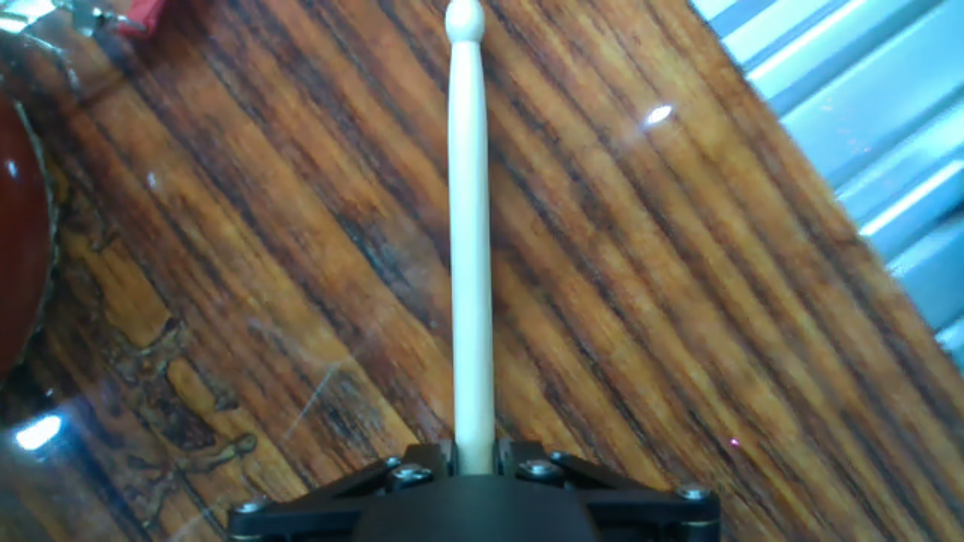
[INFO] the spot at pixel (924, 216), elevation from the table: 0.000 m
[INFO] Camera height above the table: 0.328 m
